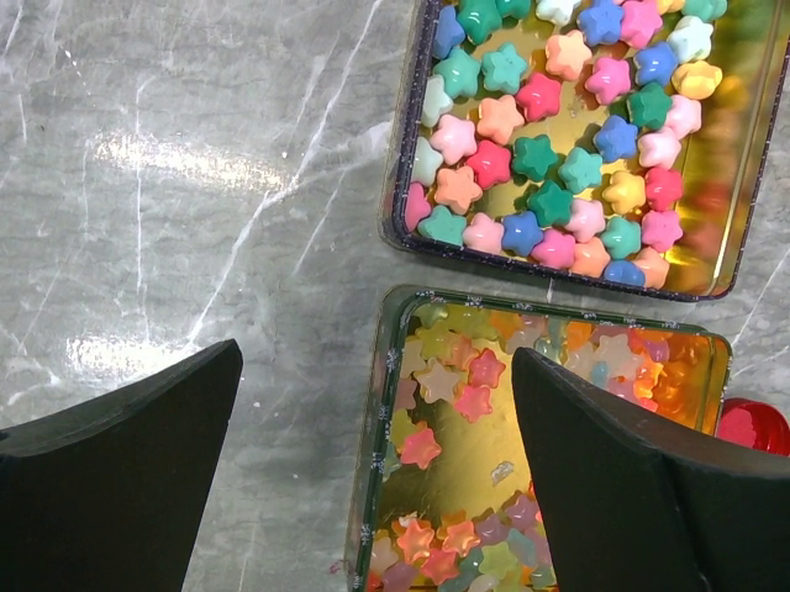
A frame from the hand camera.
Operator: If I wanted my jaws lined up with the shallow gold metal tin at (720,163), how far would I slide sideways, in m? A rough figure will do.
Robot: 0.18 m to the right.
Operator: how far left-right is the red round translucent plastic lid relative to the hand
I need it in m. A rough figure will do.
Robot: 0.23 m to the right.
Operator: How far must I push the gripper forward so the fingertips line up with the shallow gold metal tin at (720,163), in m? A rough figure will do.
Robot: 0.14 m.
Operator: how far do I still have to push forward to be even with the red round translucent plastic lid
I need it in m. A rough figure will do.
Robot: 0.05 m.
